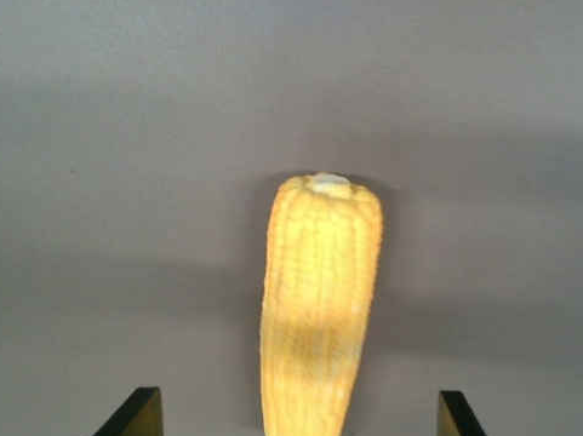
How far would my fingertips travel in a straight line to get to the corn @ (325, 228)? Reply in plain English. roughly 6.8 centimetres
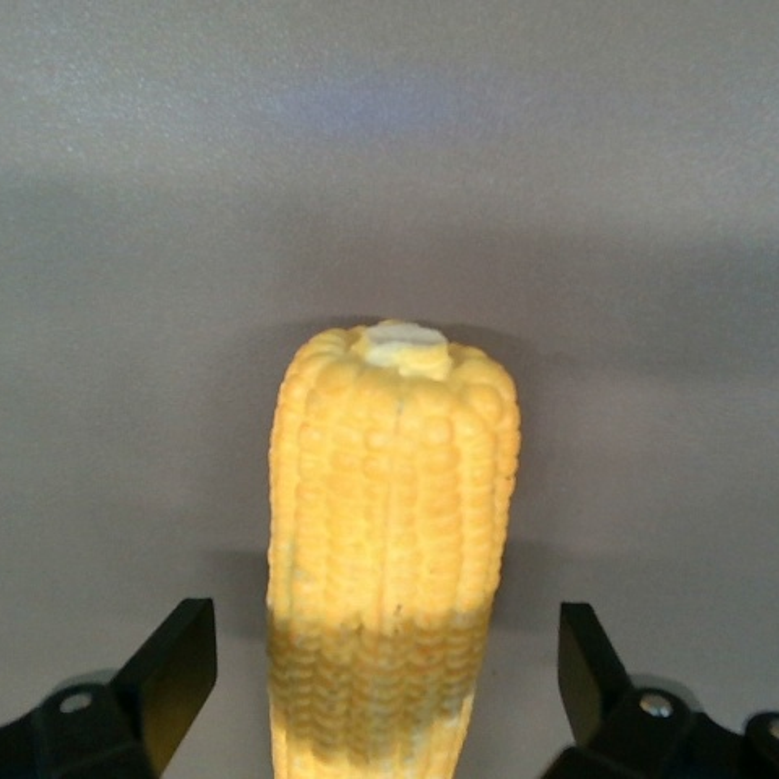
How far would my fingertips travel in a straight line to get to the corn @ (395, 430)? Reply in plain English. roughly 7.4 centimetres
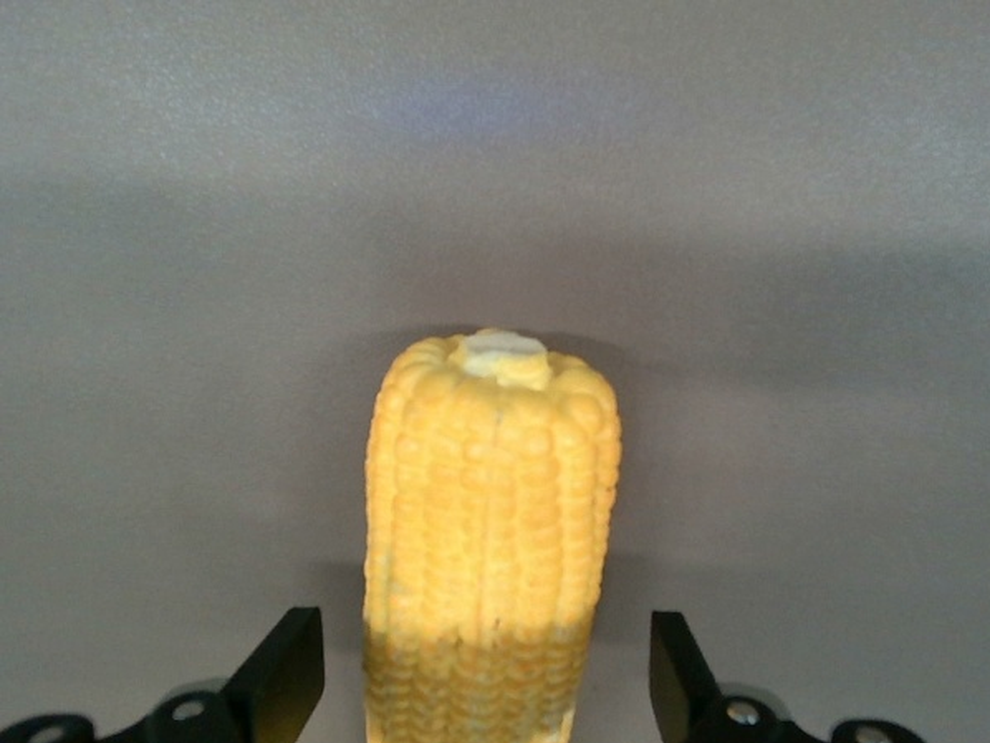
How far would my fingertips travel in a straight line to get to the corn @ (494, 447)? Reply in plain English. roughly 7.3 centimetres
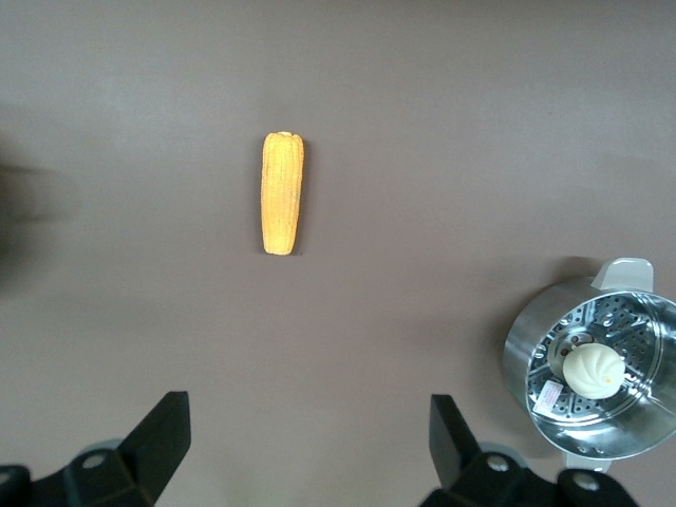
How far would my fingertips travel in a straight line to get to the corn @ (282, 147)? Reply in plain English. roughly 39.0 centimetres
